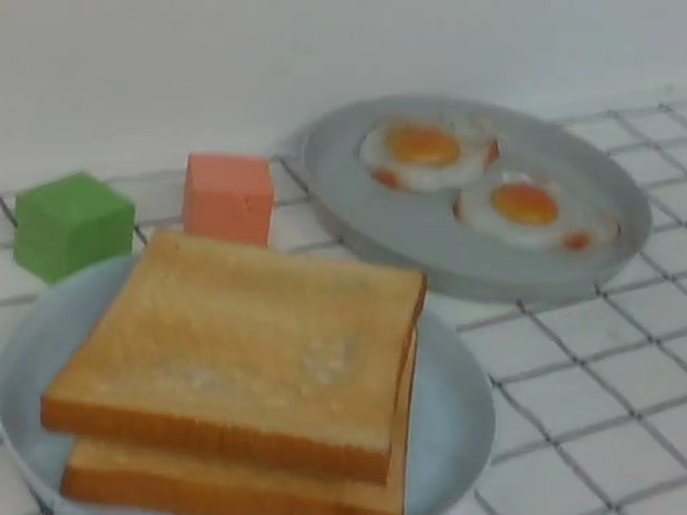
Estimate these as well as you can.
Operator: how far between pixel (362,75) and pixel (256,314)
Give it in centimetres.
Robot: about 25.3cm
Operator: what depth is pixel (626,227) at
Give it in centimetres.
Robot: about 66.3cm
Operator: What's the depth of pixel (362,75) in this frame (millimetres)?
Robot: about 695mm
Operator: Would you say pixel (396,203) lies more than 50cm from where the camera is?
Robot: yes
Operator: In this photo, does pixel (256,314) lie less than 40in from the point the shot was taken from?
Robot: yes
